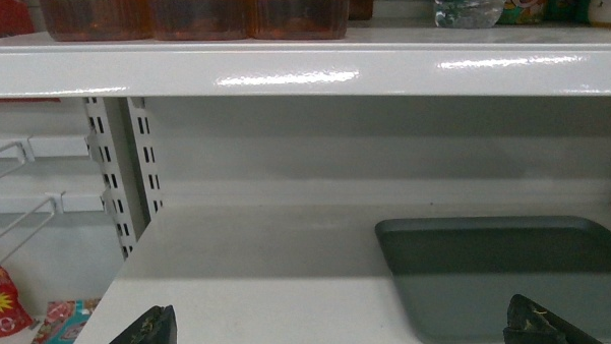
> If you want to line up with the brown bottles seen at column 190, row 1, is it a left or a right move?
left
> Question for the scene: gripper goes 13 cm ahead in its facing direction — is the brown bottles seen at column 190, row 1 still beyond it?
yes
